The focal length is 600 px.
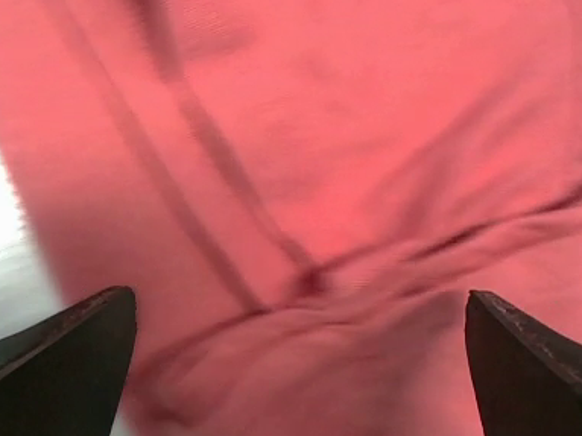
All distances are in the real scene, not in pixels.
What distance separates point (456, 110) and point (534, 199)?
1.51 inches

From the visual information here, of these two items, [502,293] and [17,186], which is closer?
[17,186]

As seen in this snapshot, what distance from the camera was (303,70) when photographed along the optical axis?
0.175 meters

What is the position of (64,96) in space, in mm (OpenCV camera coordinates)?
(-57, -31, 154)

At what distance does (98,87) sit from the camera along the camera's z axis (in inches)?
6.18

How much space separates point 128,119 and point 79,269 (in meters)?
0.041

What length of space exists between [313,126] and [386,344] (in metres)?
0.066

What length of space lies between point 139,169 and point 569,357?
0.112m

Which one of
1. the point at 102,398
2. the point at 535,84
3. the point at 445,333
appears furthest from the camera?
the point at 535,84

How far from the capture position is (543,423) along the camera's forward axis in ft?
0.306

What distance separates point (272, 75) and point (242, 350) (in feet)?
0.254

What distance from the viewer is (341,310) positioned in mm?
167

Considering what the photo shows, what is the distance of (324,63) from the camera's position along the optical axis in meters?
0.178

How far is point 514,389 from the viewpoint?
108mm

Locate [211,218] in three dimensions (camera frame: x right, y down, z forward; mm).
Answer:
(-21, 0, 162)

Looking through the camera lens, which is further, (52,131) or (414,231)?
(414,231)

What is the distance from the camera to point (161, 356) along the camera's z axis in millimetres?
156

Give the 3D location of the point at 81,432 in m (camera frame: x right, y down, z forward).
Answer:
(-0.042, 0.043, 0.120)

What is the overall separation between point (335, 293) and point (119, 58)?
0.086m

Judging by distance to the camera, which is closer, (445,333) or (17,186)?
(17,186)

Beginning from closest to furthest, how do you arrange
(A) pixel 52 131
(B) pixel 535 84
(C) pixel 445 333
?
(A) pixel 52 131 < (C) pixel 445 333 < (B) pixel 535 84

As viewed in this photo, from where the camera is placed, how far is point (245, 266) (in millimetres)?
164

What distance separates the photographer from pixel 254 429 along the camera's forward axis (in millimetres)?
160
